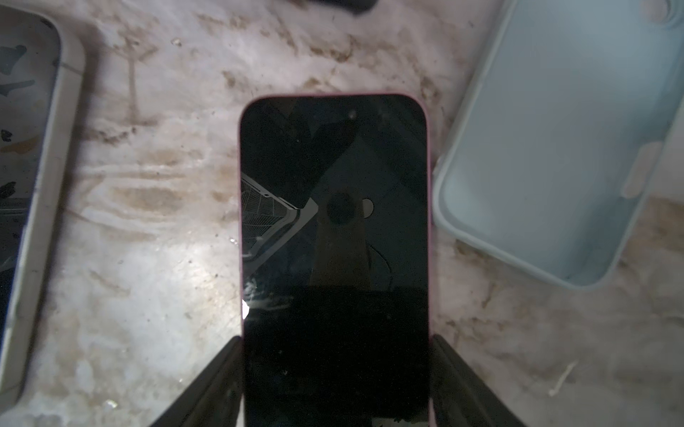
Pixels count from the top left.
In the tool frame, the up-or-down offset from the tool line to the phone @ (x=336, y=214) is 4.5 cm up.
The approach-axis offset between the TCP and the phone @ (x=336, y=214) is 2.0 cm.
